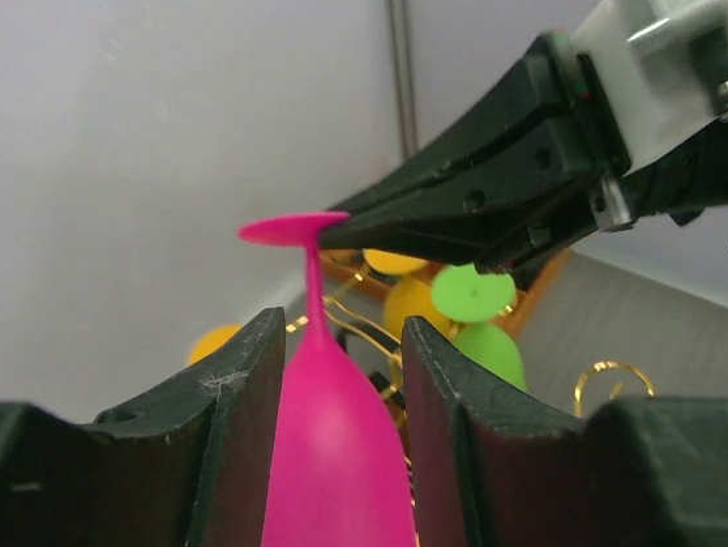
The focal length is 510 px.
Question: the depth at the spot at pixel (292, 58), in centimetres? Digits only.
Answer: 68.4

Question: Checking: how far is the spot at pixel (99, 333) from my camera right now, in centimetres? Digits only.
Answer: 61.1

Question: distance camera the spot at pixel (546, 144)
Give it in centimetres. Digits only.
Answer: 18.0

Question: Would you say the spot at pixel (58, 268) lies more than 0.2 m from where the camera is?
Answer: yes

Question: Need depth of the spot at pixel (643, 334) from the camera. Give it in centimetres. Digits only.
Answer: 71.9

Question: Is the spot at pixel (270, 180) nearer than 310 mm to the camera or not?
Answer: no

